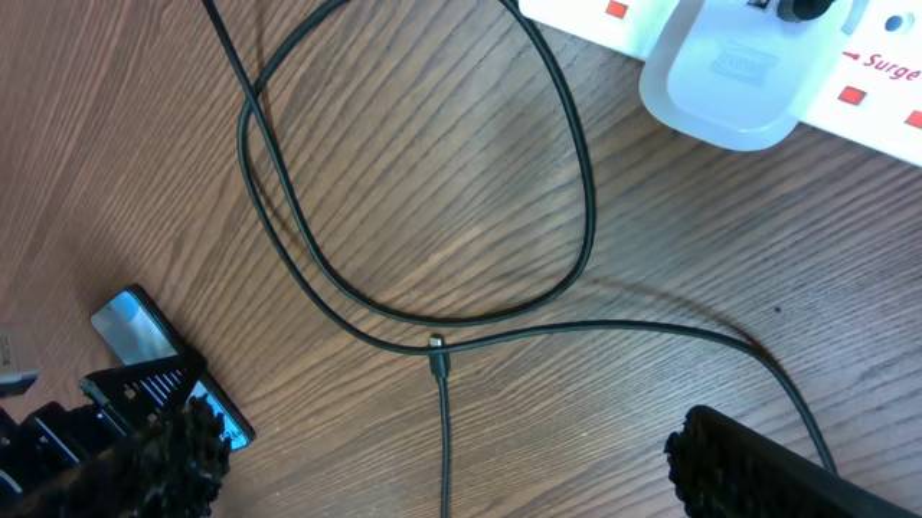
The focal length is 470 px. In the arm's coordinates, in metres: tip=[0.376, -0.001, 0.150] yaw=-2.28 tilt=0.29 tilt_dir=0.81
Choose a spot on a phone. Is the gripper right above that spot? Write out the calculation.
Phone: pixel (136, 330)
Going straight down, the gripper lands at: (550, 206)
Error right in the picture ≈ -0.310 m
Error up in the picture ≈ -0.129 m
Picture right, in the arm's axes = (cos(yaw), sin(yaw)) = (cos(-2.28), sin(-2.28)) = (-0.651, -0.759)
Picture up, in the arm's axes = (-sin(yaw), cos(yaw)) = (0.759, -0.651)
Move = error right × picture right + error up × picture up = -0.310 × (-0.651, -0.759) + (-0.129) × (0.759, -0.651) = (0.104, 0.319) m
New position = tip + move = (0.376, -0.001) + (0.104, 0.319) = (0.480, 0.318) m
Distance to move = √(0.104² + 0.319²) = 0.336 m
Lined up (within 0.02 m)? 0.336 ≥ 0.02, so no
